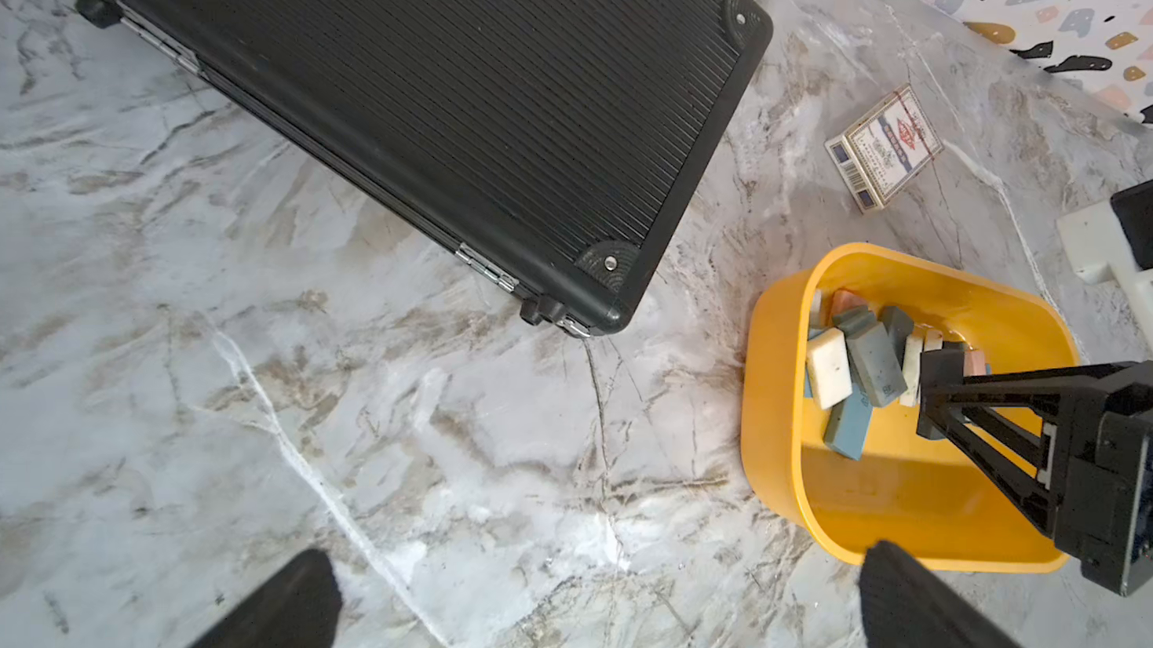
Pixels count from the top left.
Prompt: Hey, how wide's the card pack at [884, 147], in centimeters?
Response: 5.9

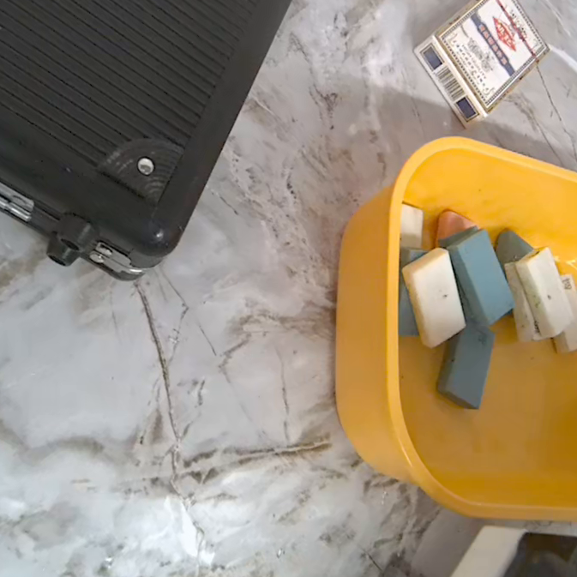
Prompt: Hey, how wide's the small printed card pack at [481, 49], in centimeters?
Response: 5.7

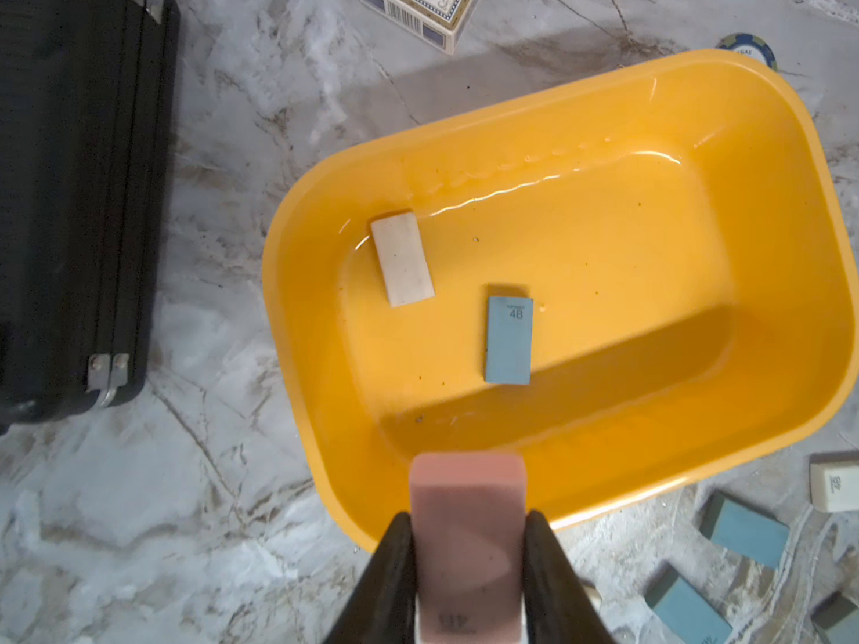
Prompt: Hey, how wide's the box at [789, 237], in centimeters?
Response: 16.3

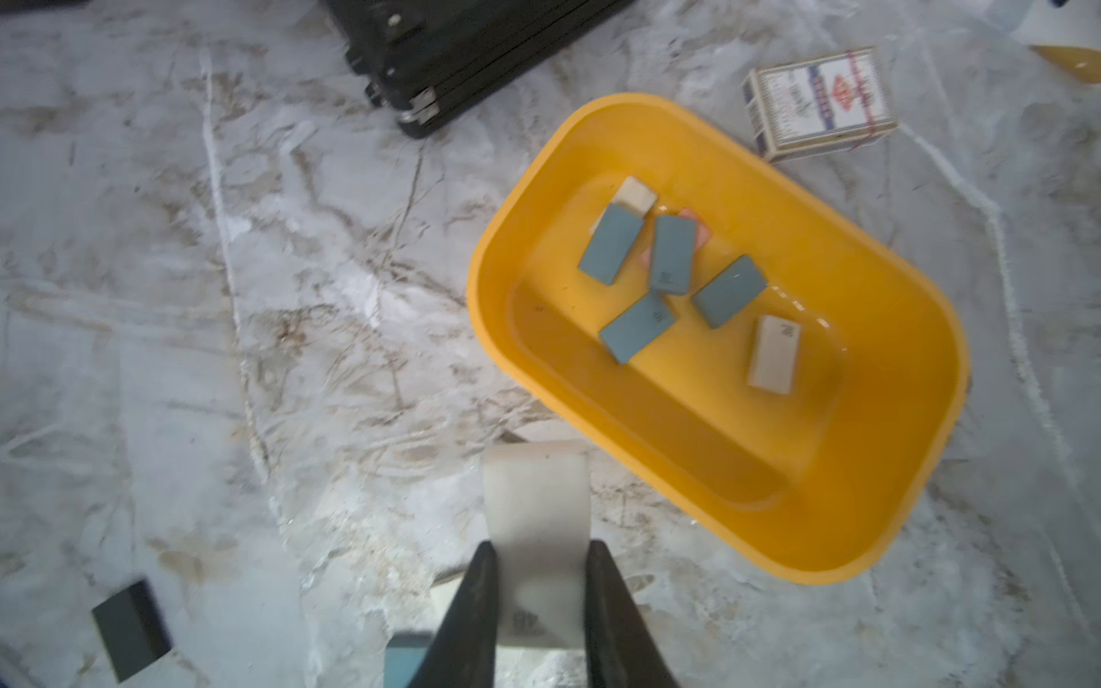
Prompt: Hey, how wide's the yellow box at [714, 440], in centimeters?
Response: 16.2

